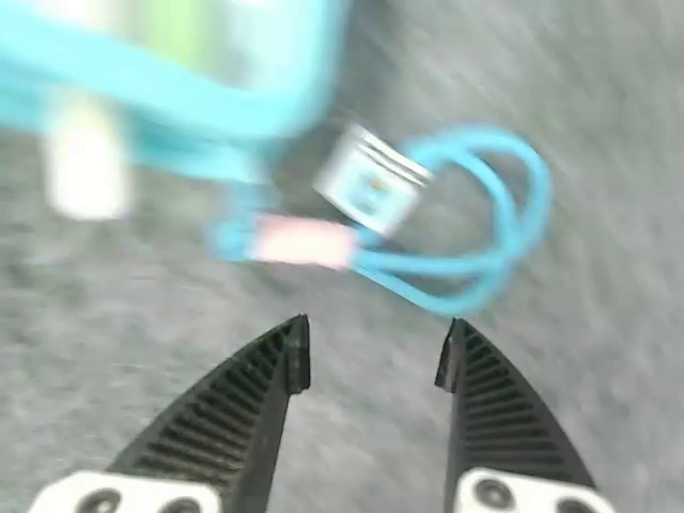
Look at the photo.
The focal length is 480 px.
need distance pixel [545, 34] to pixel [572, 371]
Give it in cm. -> 13.3
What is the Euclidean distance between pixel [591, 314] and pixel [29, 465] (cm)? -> 22.4
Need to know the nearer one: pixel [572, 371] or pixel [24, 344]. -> pixel [24, 344]
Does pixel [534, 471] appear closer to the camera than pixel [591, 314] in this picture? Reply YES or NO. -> YES
